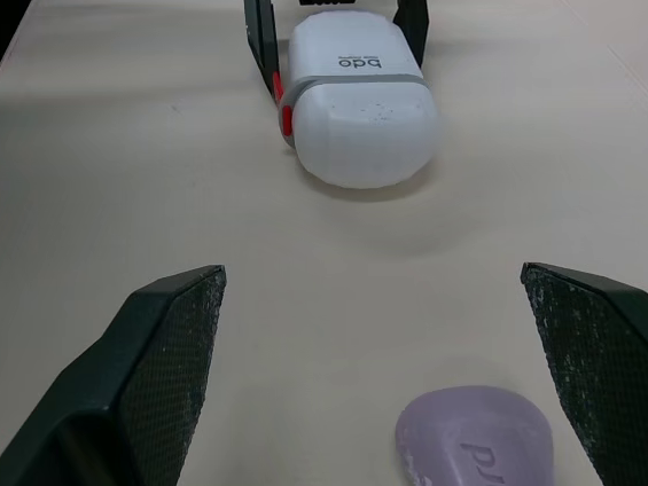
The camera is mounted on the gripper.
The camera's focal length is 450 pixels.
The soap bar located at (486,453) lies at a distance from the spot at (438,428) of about 0.6 in.
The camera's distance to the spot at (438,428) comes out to 5.3 in.
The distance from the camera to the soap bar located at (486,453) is 4.9 in.
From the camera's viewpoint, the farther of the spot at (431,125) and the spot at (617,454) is the spot at (431,125).
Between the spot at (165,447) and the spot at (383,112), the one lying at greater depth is the spot at (383,112).
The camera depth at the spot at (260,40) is 9.7 in.
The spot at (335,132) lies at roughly 7.7 in from the camera.
